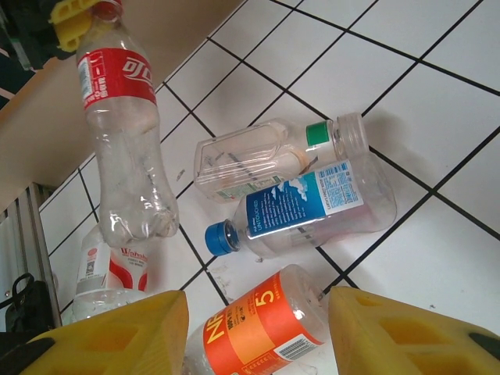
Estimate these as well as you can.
Straight-line distance, the orange-labelled bottle at pixel (262, 332) to the blue-labelled bottle at pixel (312, 206): 9.6 centimeters.
A grasp on the blue-labelled bottle at pixel (312, 206) requires a jaw opening of about 5.2 centimeters.
The true length of the blue-labelled bottle at pixel (312, 206), not its pixel size, is 16.1 centimeters.
